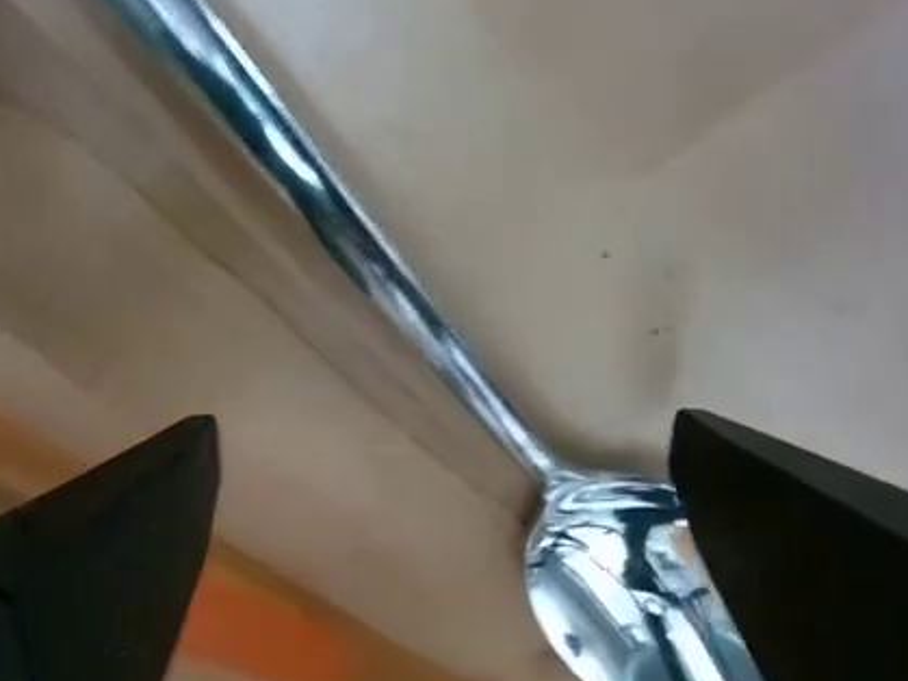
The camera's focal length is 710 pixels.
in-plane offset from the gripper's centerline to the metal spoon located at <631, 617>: 29 mm to the right and 30 mm down.
